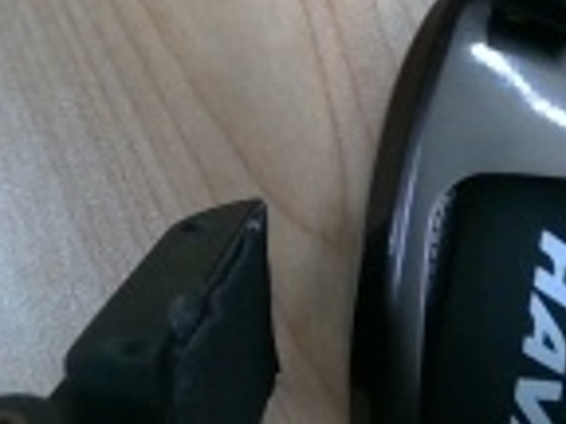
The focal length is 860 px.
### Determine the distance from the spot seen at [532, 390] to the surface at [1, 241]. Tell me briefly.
My estimate is 2.9 in.

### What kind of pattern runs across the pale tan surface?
Wood grain lines

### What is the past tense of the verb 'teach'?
Taught

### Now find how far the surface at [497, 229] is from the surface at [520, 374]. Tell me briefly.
I'd say 0.6 in.

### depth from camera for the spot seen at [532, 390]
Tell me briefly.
About 3.2 in.

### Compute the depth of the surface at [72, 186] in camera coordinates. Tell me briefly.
I'd say 4.7 in.

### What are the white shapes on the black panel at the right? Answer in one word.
Letters

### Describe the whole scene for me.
A dark, angular gripper finger reaches up from the lower left over a light tan surface. On the right is part of a shiny grey and black object with a rounded edge and a black panel, cut off by the side of the photo. The view is close up and a little blurry.

